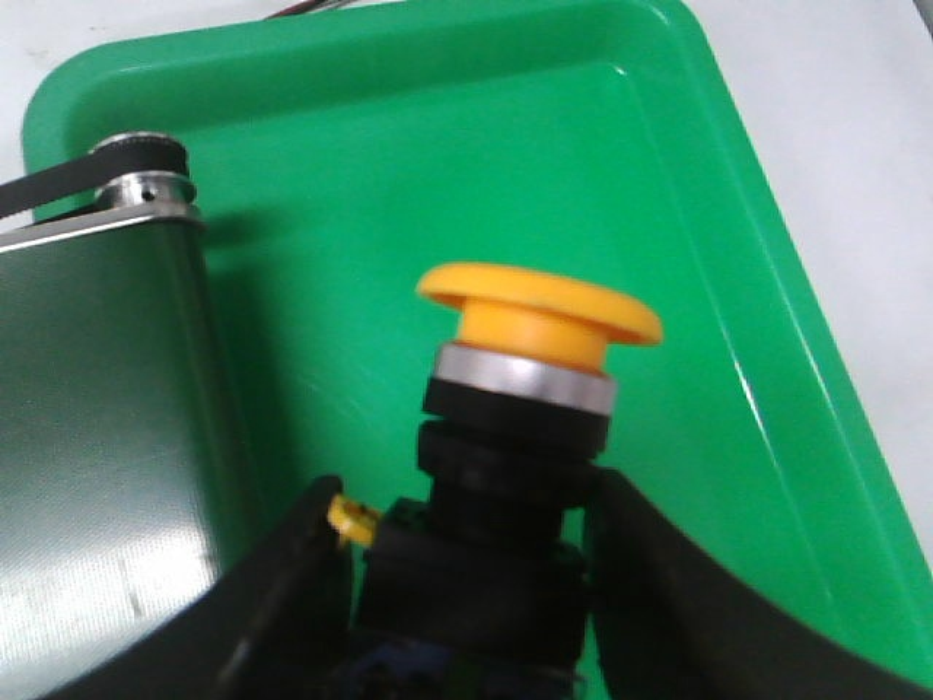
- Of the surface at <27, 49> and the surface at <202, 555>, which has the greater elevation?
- The surface at <202, 555>
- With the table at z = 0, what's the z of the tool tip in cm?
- About 14.6 cm
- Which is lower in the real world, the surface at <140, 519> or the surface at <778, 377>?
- The surface at <778, 377>
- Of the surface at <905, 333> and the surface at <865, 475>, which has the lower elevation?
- The surface at <905, 333>
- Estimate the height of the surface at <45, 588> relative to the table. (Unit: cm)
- About 6.7 cm
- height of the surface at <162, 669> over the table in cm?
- About 18.8 cm
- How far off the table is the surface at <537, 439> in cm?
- About 16.6 cm
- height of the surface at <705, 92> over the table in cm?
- About 2.9 cm
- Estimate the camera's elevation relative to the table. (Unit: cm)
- About 26.4 cm
